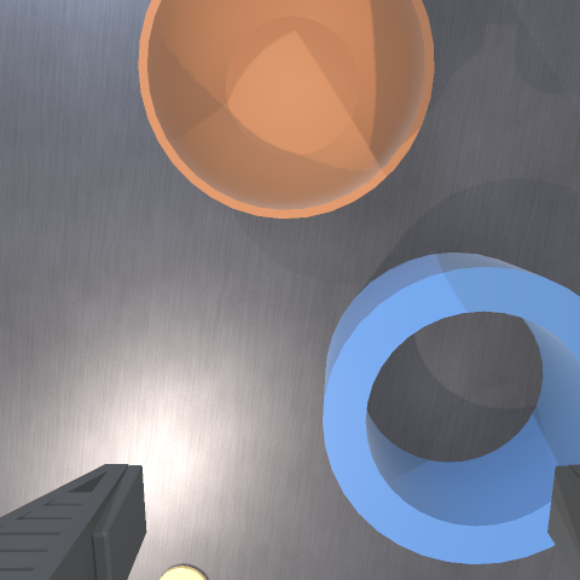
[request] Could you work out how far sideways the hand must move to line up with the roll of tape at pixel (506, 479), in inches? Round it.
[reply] Right by 3 in
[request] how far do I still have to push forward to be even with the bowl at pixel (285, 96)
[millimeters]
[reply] 140 mm
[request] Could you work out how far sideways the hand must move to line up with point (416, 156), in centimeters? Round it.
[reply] Right by 4 cm
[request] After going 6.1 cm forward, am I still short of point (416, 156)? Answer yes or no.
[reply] Yes
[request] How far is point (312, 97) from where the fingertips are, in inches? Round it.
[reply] 6 in
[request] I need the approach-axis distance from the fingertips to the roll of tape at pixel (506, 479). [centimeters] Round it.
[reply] 10 cm
